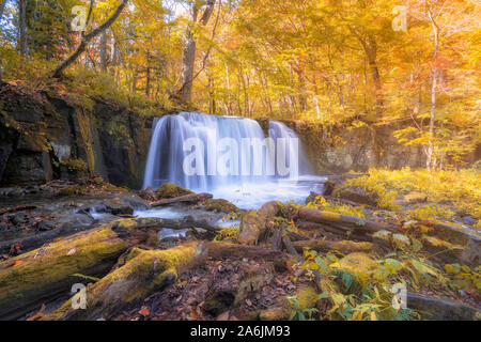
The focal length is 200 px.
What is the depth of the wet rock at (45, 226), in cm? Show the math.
Endpoints: (36, 227), (54, 225)
Actual span ≈ 37.1 cm
Span in pixels = √((54 − 36)² + (227 − 225)²) = 18 px
Distance = focal length × actual span ÷ span in pixels = 200 × 37.1 ÷ 18 = 412.2 cm
